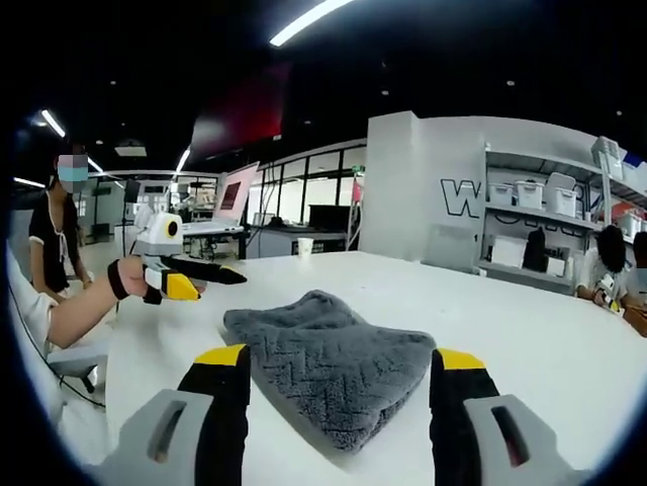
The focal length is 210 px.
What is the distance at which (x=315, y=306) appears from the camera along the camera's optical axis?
1.045ft

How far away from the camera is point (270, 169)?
5.59 metres

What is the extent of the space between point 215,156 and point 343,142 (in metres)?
3.81

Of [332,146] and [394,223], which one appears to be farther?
[332,146]

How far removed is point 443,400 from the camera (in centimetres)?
6.0

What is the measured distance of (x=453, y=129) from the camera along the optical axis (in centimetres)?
222.3

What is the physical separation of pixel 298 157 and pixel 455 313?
522.4 cm

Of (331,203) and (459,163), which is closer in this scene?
(459,163)

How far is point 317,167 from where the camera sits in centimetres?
449.5

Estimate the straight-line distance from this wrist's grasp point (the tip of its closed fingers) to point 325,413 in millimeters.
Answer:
73

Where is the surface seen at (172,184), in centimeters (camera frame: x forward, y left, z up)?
(501.6, 513.3, 215.3)

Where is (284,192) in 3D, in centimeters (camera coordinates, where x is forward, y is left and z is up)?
(531.4, 132.5, 157.1)

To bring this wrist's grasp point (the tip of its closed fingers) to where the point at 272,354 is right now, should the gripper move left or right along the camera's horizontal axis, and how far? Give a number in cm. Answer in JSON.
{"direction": "left", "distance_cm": 7.7}

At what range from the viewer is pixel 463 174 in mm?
2259

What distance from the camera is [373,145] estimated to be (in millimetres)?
2764

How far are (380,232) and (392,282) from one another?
2.22m

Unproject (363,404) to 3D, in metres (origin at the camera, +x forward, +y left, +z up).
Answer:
(0.133, -0.022, -0.116)

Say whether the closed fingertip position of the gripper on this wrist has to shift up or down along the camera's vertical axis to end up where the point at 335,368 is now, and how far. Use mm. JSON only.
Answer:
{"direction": "down", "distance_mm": 46}

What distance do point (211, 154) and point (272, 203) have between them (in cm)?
520.3

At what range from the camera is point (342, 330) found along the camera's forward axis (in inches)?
9.42

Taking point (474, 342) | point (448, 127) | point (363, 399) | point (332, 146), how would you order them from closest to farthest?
point (363, 399) < point (474, 342) < point (448, 127) < point (332, 146)

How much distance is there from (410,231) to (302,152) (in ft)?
11.63

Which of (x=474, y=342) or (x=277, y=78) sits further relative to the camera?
(x=277, y=78)

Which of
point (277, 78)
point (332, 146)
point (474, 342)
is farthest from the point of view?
point (332, 146)

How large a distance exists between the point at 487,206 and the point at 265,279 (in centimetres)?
201.1

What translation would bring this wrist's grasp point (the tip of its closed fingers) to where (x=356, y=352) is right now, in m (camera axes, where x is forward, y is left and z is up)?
(0.069, -0.010, -0.044)

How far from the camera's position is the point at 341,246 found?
3041 mm
